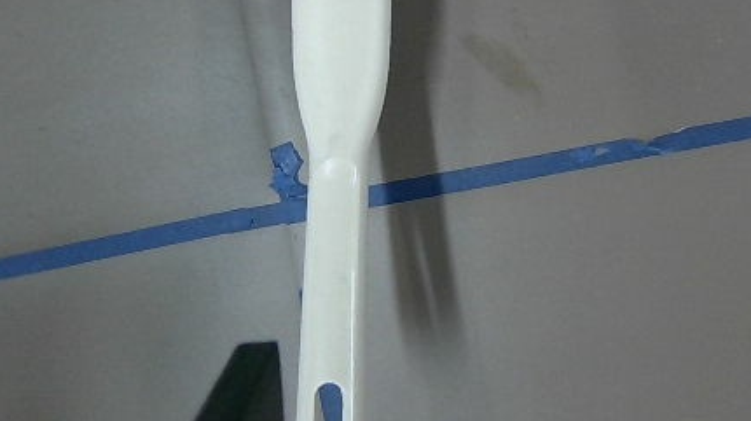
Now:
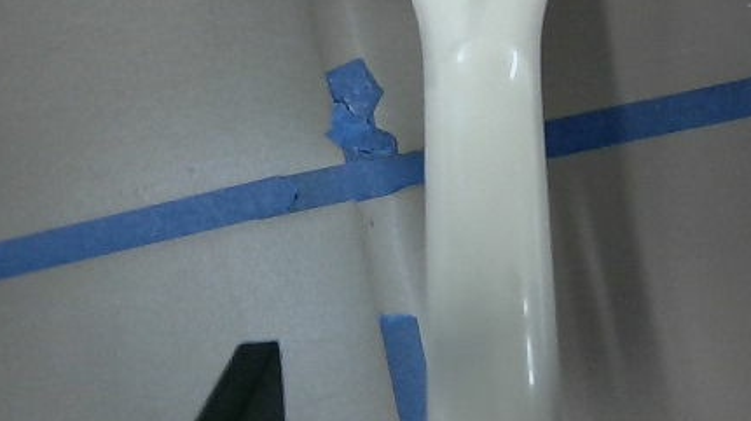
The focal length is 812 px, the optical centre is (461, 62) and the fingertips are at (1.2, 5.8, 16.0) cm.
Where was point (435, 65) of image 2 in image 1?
[312, 169]
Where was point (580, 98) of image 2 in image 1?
[418, 168]
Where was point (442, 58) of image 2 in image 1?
[316, 166]
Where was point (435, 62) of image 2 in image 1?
[312, 167]
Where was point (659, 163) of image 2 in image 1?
[463, 206]
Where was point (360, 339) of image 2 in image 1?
[288, 304]
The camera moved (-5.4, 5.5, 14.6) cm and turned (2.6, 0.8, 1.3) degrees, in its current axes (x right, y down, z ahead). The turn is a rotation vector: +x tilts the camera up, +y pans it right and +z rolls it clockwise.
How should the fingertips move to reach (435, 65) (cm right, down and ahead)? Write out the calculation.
In image 1: (312, 169)
Lens distortion: small
Corrected for the turn = (312, 169) rotated by (-2.6, -0.8, -1.3) degrees = (302, 211)
Parallax in y = 211 - 65 = 146 px
Pixels from centre = 211 - 62 = 149 px
Depth = (focal length * move down - pixels from centre * move ahead) / parallax = (812 * 5.5 - 149 * 14.6) / 146 = (4466 - 2175.4) / 146 = 2290.6 / 146 = 15.7 cm
Right of the camera = (x - centre x) * depth / focal length = (435 - 461) * 15.7 / 812 = -0.5 cm
Down from the camera = (y - centre y) * depth / focal length = (65 - 62) * 15.7 / 812 = 0.1 cm
From the fingertips = (right, down, depth) - fingertips = (-0.5, 0.1, 15.7) - (1.2, 5.8, 16.0) = (-1.7, -5.7, -0.3) cm
Between the fingers? no
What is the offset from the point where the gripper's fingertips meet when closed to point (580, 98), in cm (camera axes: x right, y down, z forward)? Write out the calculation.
In image 1: (418, 168)
Lens distortion: small
Corrected for the turn = (418, 168) rotated by (-2.6, -0.8, -1.3) degrees = (409, 207)
Parallax in x = 409 - 580 = -171 px
Pixels from centre = 409 - 461 = -52 px
Depth = (focal length * move right - pixels from centre * move ahead) / parallax = (812 * (-5.4) - (-52) * 14.6) / (-171) = (-4384.8 - (-759.2)) / (-171) = -3625.6 / (-171) = 21.2 cm
Right of the camera = (x - centre x) * depth / focal length = (580 - 461) * 21.2 / 812 = 3.1 cm
Down from the camera = (y - centre y) * depth / focal length = (98 - 62) * 21.2 / 812 = 0.9 cm
From the fingertips = (right, down, depth) - fingertips = (3.1, 0.9, 21.2) - (1.2, 5.8, 16.0) = (1.9, -4.9, 5.2) cm
Between the fingers? no
